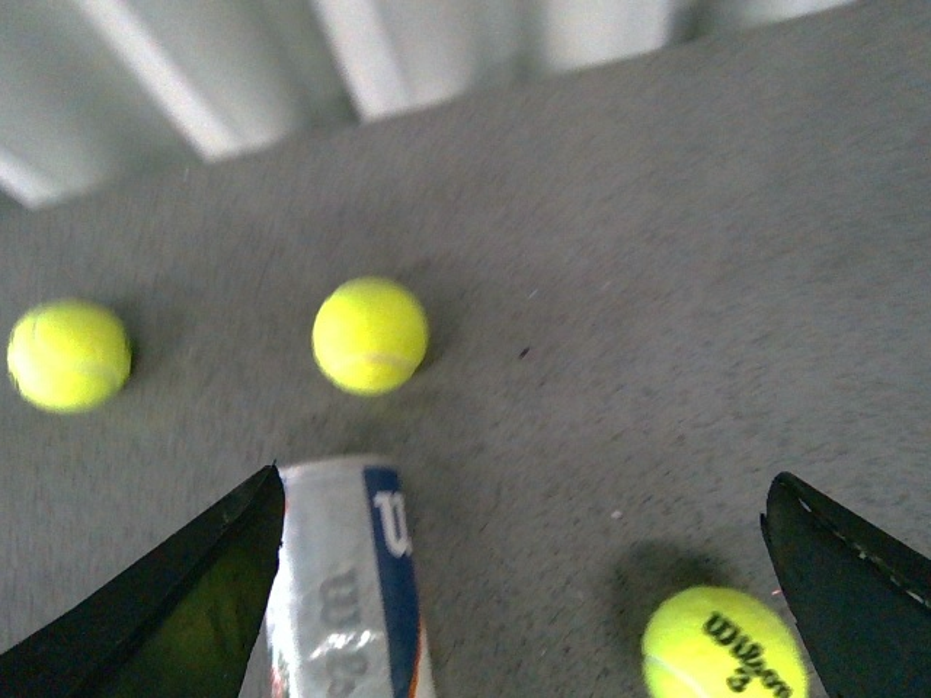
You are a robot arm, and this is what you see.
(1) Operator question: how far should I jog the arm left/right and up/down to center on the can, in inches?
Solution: 2.4 inches to the left, 6.7 inches down.
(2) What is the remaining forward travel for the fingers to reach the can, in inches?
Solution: 3.4 inches.
